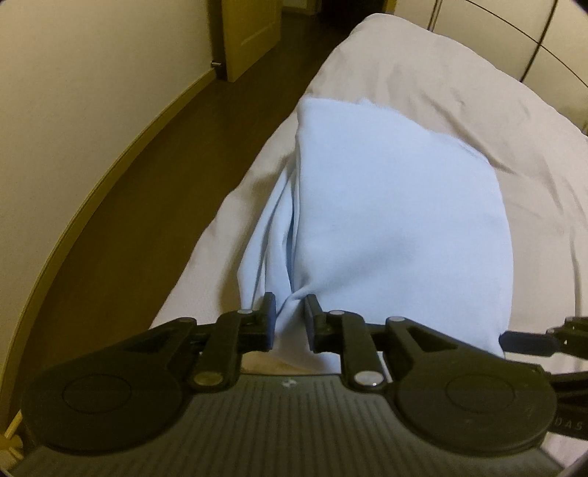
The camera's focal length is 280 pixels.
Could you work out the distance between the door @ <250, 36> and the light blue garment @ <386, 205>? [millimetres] approximately 1401mm
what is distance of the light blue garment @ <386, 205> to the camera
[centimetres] approximately 17.6cm
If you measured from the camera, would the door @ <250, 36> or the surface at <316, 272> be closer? the surface at <316, 272>
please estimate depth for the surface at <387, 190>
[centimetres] approximately 18.3cm
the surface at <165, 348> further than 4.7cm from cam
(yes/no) yes
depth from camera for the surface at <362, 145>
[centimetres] approximately 19.4cm
